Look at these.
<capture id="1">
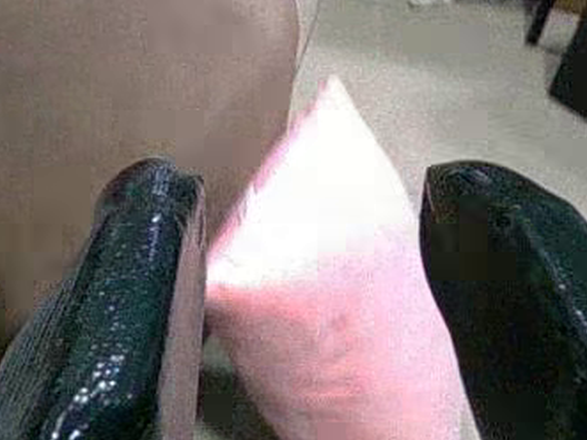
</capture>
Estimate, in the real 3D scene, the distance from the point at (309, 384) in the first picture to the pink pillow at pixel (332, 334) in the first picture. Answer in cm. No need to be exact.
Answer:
4 centimetres
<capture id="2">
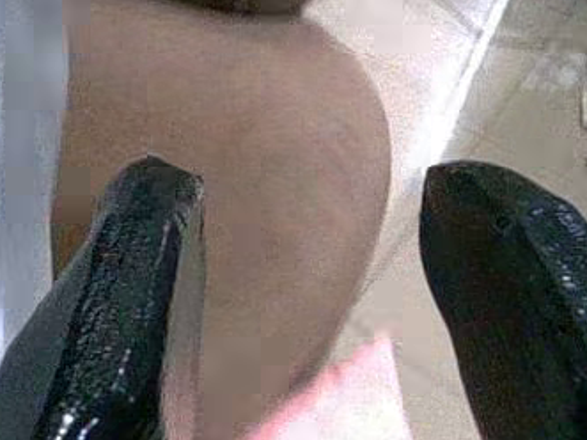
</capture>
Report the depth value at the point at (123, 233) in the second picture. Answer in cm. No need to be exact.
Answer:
7 centimetres
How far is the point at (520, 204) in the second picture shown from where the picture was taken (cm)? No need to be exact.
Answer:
8 centimetres
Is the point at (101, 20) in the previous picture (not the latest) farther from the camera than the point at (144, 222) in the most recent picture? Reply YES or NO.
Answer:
YES
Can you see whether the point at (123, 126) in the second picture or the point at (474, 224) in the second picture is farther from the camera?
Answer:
The point at (123, 126) in the second picture
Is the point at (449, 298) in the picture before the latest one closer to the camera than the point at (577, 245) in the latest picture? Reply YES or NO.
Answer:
NO
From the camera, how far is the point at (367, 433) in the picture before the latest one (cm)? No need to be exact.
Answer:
61 centimetres
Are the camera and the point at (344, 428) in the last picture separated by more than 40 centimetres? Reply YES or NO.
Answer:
YES
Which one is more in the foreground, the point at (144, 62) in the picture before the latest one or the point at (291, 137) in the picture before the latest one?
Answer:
The point at (144, 62) in the picture before the latest one
